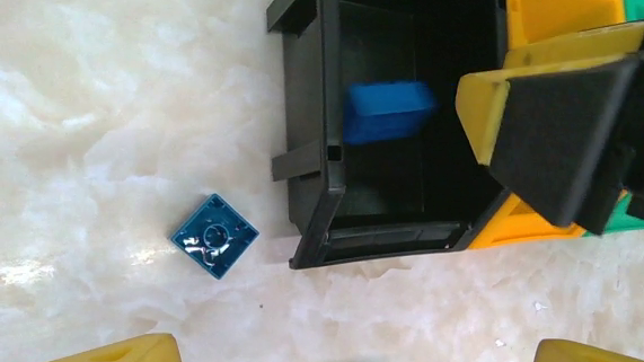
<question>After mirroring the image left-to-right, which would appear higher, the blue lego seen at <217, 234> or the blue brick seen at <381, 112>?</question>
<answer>The blue brick.</answer>
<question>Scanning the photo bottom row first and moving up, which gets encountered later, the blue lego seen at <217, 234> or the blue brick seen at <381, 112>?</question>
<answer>The blue brick.</answer>
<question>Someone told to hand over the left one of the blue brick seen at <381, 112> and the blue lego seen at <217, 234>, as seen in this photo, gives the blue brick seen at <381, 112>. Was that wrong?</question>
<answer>Yes.</answer>
